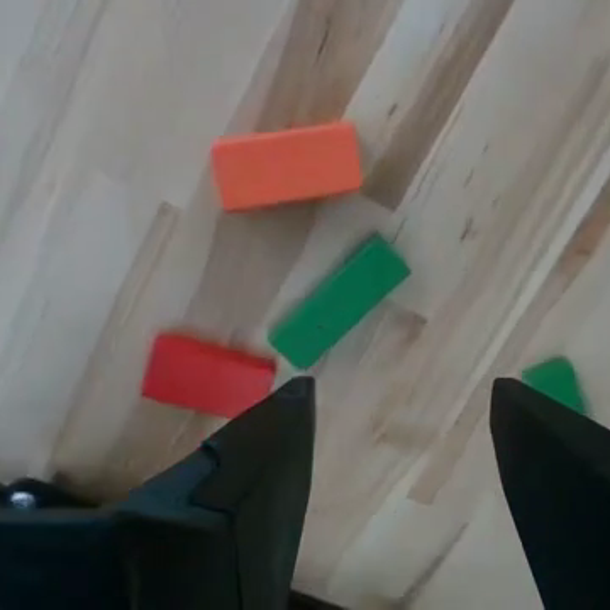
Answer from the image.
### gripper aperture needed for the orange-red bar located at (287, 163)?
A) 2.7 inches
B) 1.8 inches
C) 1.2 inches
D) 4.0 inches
C) 1.2 inches

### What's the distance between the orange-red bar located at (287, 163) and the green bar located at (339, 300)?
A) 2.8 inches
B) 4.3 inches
A) 2.8 inches

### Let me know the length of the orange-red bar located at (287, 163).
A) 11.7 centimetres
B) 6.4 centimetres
B) 6.4 centimetres

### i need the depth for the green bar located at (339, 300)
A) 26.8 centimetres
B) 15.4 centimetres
A) 26.8 centimetres

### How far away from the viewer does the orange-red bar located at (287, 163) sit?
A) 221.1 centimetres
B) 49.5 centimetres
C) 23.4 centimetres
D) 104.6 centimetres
C) 23.4 centimetres

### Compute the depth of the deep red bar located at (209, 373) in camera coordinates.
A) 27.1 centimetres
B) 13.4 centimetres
A) 27.1 centimetres

